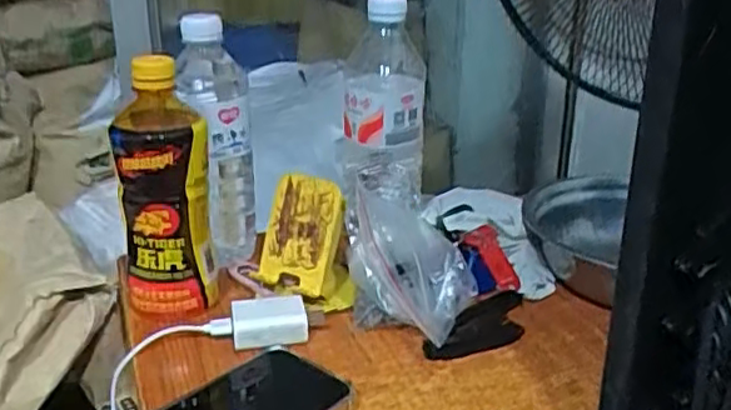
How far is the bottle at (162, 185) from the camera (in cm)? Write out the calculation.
Opposite edges: (152, 54), (171, 314)
True span ~ 19.5 cm
Apparent span = sqrt((171 - 152)**2 + (314 - 54)**2) = 261 px
Focal length ~ 750 px
Depth = focal length * true span / apparent span = 750 * 19.5 / 261 = 56.0 cm
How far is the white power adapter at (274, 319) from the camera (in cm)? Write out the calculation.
Opposite edges: (232, 326), (308, 318)
True span ~ 5.7 cm
Apparent span = sqrt((308 - 232)**2 + (326 - 318)**2) = 76 px
Depth = focal length * true span / apparent span = 750 * 5.7 / 76 = 56.2 cm
